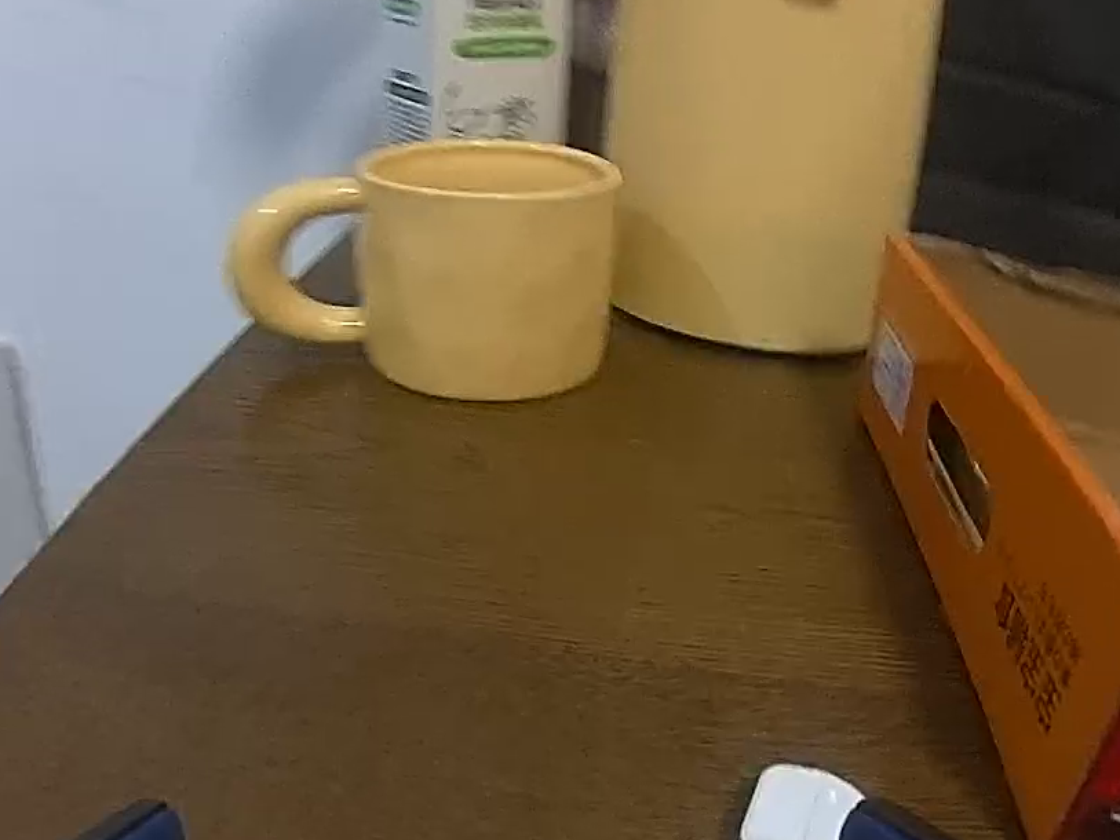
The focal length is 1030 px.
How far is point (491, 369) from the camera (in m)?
0.35
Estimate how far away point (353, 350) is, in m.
0.39
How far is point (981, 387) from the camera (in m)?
0.24
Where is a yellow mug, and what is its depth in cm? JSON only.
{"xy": [480, 270], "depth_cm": 33.4}
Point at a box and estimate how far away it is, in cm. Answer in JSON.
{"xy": [1003, 573], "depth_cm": 22.8}
